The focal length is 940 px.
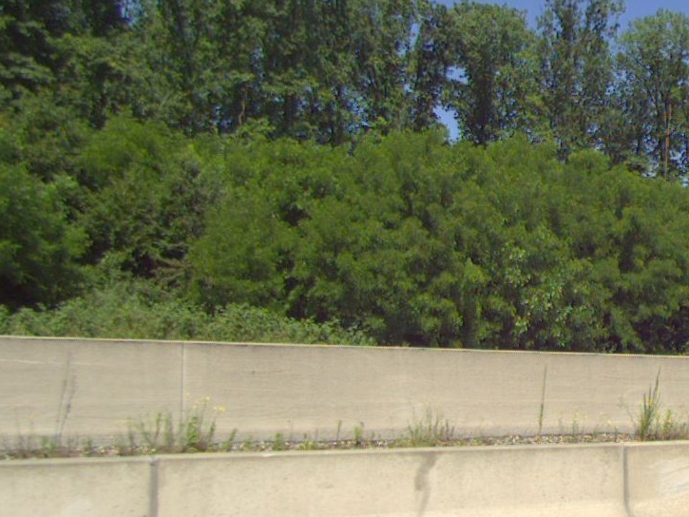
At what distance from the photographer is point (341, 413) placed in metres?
8.85

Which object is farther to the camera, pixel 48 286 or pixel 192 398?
pixel 48 286

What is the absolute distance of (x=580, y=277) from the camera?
1335 inches

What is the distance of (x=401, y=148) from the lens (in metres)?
34.8

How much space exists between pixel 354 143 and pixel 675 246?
13.2 meters

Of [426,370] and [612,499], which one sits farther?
[426,370]

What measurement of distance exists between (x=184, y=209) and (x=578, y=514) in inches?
1285

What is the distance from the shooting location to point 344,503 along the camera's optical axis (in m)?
6.46

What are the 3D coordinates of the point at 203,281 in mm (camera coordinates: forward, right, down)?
(34308, -4612, 818)

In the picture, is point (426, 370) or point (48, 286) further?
point (48, 286)

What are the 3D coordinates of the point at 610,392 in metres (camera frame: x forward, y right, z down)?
(9.76, 2.84, 1.38)

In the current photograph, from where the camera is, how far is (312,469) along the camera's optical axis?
6.42 meters

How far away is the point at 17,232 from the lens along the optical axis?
106ft

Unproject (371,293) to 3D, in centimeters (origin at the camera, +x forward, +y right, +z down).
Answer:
(3370, 98, 115)

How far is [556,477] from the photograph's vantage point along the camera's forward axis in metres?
6.96

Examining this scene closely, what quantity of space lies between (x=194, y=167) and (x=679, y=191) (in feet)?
65.0

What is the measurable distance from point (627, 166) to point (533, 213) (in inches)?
363

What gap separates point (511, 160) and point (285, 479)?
115ft

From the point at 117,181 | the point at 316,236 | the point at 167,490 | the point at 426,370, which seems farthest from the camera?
the point at 117,181

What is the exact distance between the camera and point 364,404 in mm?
8947

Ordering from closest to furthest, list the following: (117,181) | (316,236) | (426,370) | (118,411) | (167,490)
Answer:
(167,490)
(118,411)
(426,370)
(316,236)
(117,181)

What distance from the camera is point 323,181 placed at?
37.8 meters

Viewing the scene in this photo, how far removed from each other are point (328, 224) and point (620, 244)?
11500 mm
